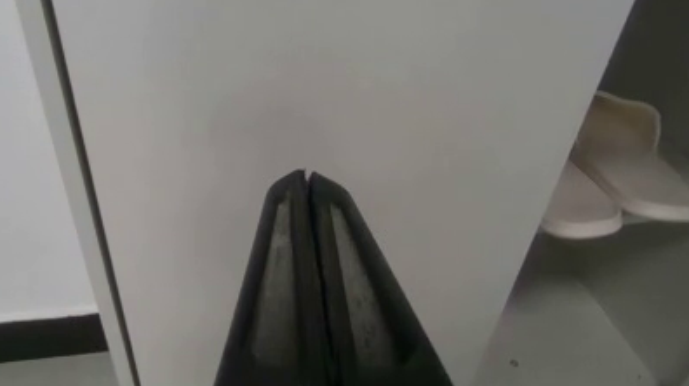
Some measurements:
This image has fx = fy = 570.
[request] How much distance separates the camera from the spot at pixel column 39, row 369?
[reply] 72.1 cm
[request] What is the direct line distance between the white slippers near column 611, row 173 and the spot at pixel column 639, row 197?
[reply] 3.6 cm
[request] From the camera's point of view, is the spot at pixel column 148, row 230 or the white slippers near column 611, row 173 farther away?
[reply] the white slippers near column 611, row 173
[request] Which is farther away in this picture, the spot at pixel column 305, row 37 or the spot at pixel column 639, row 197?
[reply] the spot at pixel column 639, row 197
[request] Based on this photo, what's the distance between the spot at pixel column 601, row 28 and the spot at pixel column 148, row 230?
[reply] 27.0 cm
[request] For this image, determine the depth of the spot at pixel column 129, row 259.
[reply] 33.0 cm
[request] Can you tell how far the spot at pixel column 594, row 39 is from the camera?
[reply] 32.5 cm
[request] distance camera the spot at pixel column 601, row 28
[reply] 32.3 cm
